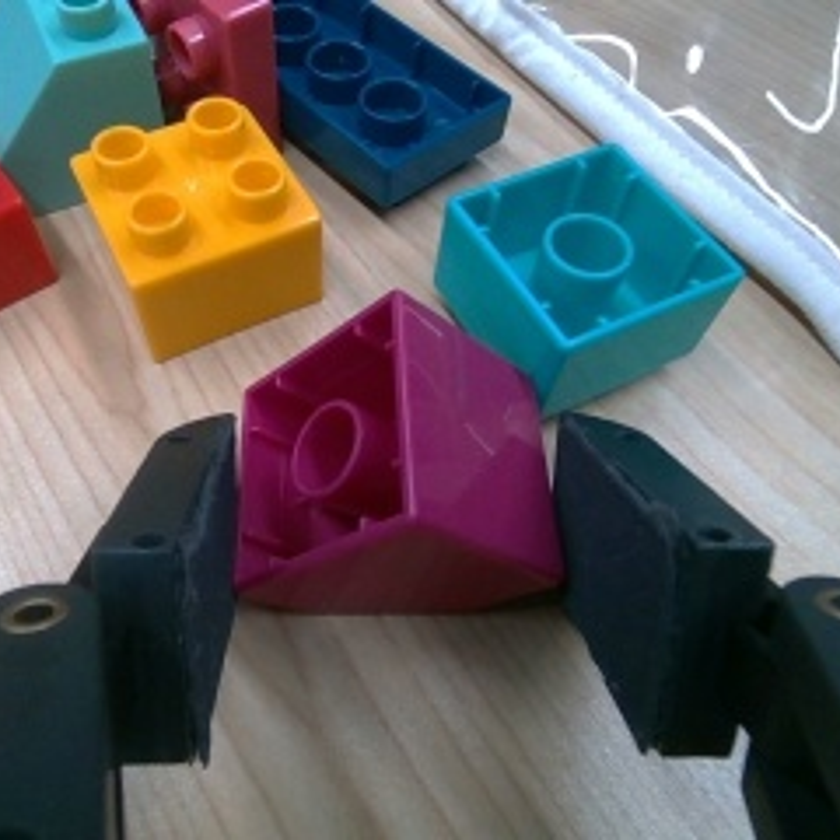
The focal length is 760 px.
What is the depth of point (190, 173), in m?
0.122
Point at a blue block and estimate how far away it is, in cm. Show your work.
Pixel: (586, 278)
Endpoints: (501, 183), (661, 363)
Span in the image = sqrt((661 - 501)**2 + (363 - 183)**2) = 241 px
Physical span ~ 3.7 cm
Distance from the camera = focal length * physical span / span in the image = 760 * 3.7 / 241 = 11.7 cm
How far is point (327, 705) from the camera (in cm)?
10.0
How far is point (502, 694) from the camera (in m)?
0.101
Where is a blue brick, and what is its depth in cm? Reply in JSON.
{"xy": [61, 61], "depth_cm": 12.3}
